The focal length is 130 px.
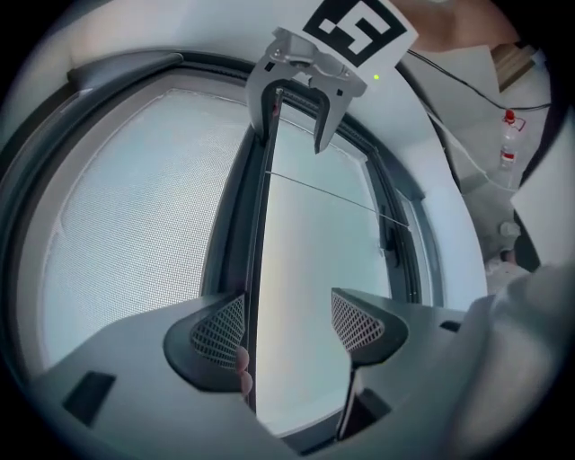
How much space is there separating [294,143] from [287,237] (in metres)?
0.27

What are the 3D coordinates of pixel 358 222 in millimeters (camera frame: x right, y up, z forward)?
(184, 14, 331)

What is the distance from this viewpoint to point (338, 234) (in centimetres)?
27.9

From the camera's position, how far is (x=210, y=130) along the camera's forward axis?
0.745ft

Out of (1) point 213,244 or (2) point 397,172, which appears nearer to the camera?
(1) point 213,244

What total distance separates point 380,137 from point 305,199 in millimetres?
532

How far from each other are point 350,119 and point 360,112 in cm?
6.2

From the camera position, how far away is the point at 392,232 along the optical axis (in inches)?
13.36

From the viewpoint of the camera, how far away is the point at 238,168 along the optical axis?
113 millimetres

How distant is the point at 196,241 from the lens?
0.16m

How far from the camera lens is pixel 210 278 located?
81 millimetres

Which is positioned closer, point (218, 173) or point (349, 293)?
point (349, 293)

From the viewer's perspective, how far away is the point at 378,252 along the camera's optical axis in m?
0.33

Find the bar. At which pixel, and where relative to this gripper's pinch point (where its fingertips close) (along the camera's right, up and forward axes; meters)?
[255, 225], offset (-0.034, 0.056, -0.003)

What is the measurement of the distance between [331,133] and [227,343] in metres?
0.23

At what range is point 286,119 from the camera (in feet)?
1.22

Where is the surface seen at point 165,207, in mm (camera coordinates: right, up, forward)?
(-168, 29, 149)

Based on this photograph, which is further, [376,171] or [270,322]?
[376,171]
